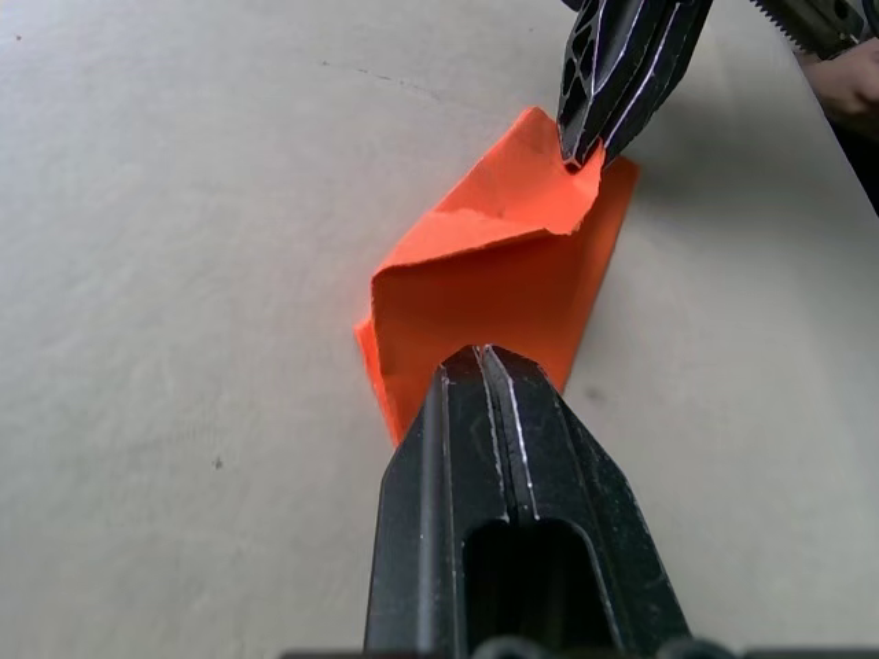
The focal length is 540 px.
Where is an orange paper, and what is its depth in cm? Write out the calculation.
Pixel: (501, 267)
Edges: (393, 249), (585, 318)
Span in the image = sqrt((585 - 393)^2 + (318 - 249)^2) = 204 px
Physical span ≈ 4.7 cm
Distance = focal length * physical span / span in the image = 540 * 4.7 / 204 = 12.4 cm
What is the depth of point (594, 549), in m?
0.056
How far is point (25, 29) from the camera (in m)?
0.131
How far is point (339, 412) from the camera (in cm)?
9.8
